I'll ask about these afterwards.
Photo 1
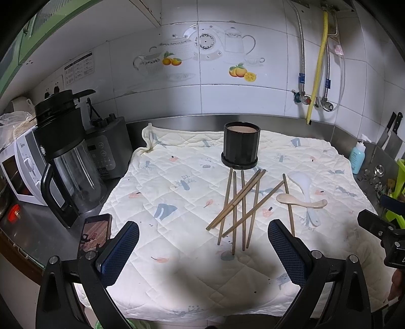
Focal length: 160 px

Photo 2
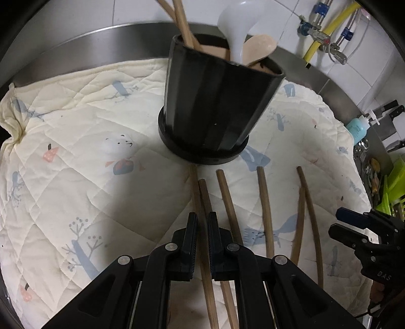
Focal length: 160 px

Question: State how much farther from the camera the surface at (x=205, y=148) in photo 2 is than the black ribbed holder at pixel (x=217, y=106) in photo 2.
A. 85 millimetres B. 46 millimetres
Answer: B

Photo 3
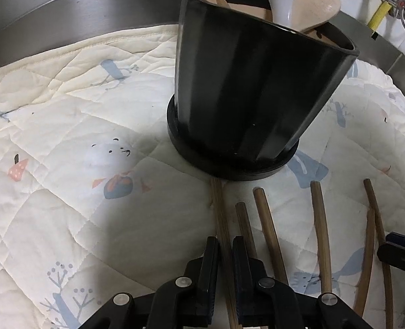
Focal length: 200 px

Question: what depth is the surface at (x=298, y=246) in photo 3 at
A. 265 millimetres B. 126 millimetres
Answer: B

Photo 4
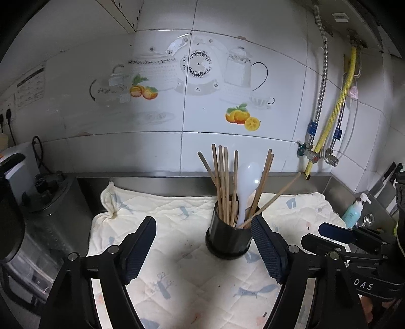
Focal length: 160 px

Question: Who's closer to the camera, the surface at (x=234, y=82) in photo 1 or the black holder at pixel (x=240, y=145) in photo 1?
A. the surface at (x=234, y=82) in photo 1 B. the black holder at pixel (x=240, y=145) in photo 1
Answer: B

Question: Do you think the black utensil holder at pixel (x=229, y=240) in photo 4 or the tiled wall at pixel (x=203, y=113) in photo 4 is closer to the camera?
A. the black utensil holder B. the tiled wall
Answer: A

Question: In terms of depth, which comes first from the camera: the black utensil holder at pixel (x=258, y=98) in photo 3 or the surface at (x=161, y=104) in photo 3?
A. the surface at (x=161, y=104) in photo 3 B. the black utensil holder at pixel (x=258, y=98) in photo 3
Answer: B

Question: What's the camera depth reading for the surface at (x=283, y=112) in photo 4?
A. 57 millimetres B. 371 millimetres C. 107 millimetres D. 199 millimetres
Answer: B

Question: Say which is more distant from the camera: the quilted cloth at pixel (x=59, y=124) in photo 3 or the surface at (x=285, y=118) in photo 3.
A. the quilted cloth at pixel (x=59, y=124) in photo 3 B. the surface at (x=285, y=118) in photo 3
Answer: A

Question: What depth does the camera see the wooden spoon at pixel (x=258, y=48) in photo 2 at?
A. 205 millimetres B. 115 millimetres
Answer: B

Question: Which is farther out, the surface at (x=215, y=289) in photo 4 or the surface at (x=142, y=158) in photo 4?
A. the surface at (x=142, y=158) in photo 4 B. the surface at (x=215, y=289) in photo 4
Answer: A

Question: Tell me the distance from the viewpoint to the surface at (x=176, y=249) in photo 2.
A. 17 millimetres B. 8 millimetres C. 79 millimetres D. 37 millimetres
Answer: C

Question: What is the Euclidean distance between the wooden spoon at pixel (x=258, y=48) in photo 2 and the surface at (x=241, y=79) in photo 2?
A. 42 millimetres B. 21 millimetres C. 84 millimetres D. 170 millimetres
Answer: C

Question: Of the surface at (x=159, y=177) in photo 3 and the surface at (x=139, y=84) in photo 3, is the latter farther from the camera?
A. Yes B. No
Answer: A

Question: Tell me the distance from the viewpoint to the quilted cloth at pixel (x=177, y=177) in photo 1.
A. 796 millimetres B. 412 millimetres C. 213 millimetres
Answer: B

